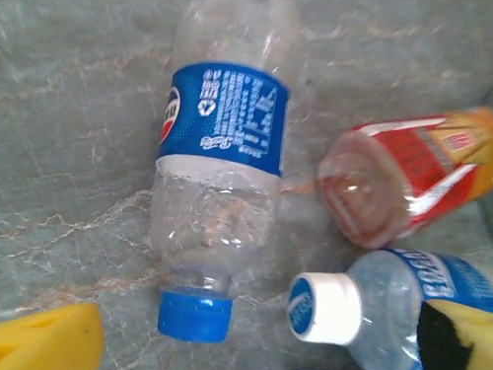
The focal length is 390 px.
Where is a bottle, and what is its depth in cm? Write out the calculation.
Position in the image: (235, 49)
Endpoints: (159, 152), (280, 171)
Size in pixels = sqrt((280 - 159)**2 + (171 - 152)**2) = 122 px
Actual size ~ 5.1 cm
Distance from the camera = focal length * actual size / size in pixels = 390 * 5.1 / 122 = 16.3 cm
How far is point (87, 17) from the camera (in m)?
0.201
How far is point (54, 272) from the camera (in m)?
0.169
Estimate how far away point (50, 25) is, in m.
0.193
